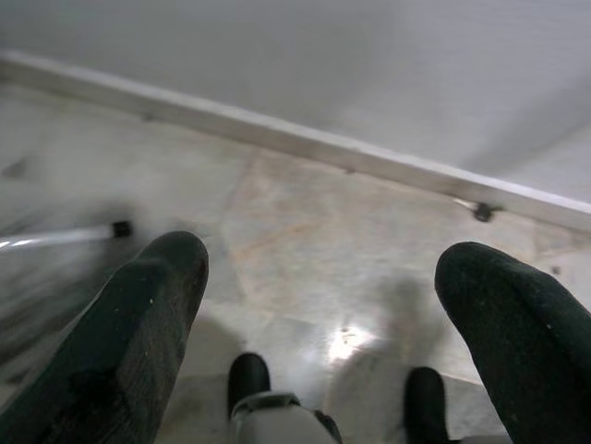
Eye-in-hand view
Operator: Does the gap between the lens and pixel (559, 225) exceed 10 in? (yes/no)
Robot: Yes.
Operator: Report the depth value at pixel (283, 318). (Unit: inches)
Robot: Looks like 25.4 in.
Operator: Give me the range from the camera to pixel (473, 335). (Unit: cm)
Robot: Pixel (473, 335) sits about 8.7 cm away.
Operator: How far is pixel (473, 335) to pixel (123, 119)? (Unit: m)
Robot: 0.854 m
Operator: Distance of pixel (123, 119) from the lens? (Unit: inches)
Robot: Somewhere near 31.2 in.
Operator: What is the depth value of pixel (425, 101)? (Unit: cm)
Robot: I'd estimate 47.2 cm.
